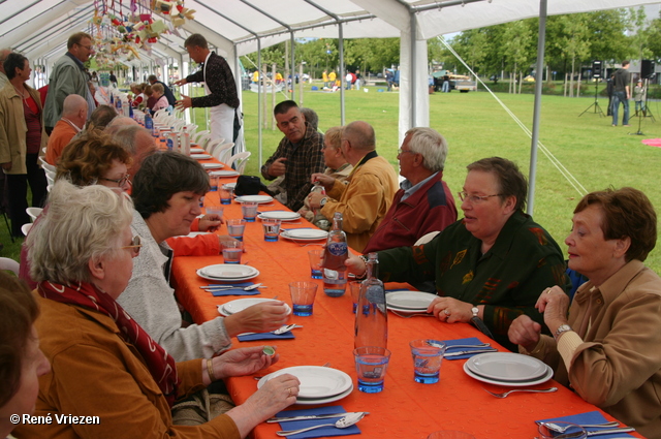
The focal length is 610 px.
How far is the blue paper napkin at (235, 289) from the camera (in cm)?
263.5
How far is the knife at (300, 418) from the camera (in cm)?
157.9
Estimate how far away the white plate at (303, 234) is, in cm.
361.5
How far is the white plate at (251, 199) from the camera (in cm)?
482.8
